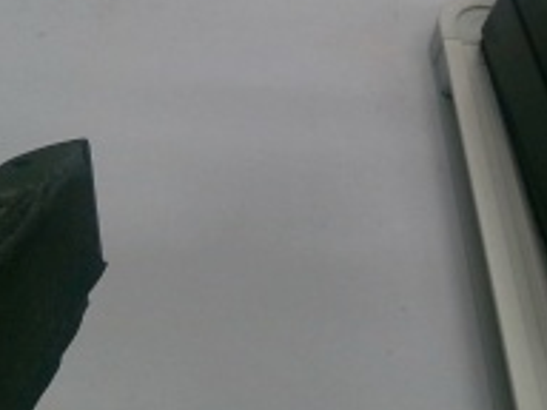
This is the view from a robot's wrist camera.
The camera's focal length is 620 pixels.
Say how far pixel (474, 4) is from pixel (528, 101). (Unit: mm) Approx. 56 millimetres
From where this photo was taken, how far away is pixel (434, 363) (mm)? Approx. 163 millimetres
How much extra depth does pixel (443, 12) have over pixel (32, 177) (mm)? Approx. 132 millimetres
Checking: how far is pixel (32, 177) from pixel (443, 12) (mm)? Approx. 173 millimetres
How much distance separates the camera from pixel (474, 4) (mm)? Approx. 217 millimetres
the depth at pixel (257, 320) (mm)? Approx. 167 millimetres
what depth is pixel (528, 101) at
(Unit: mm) Approx. 180 millimetres
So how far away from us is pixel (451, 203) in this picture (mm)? Approx. 188 millimetres
